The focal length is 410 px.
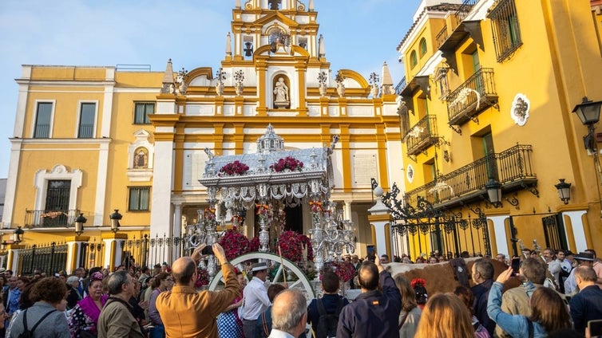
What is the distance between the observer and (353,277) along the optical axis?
9.16 meters

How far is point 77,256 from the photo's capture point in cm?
1596

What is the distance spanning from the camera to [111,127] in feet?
81.3

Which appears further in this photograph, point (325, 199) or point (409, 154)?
point (409, 154)

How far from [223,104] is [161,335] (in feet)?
55.7

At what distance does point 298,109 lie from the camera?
22469 millimetres

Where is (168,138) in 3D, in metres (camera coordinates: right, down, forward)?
(-6.87, -1.59, 21.09)

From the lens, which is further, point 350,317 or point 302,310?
point 350,317

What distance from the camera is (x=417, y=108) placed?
21.1 meters

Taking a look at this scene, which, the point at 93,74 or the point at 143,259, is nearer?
the point at 143,259

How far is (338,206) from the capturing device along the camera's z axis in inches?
880

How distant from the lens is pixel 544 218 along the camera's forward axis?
1216 cm

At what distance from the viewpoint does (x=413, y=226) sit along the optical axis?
11070 mm

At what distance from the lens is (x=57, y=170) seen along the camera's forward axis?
23.8m

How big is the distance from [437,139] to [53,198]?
21.4 m

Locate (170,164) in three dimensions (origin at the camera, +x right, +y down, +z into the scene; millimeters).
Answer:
(-6638, -223, 20766)

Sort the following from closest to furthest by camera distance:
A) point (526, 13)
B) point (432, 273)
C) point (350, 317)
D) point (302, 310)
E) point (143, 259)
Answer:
point (302, 310)
point (350, 317)
point (432, 273)
point (526, 13)
point (143, 259)

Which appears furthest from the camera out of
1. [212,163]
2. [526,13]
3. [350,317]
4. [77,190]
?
[77,190]

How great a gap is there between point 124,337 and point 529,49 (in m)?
13.9

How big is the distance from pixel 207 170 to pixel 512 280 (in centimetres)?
758

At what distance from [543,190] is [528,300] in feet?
32.3

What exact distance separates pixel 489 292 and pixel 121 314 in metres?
3.73

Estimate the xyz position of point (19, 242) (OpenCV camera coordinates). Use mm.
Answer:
(-14343, 3764, 20812)
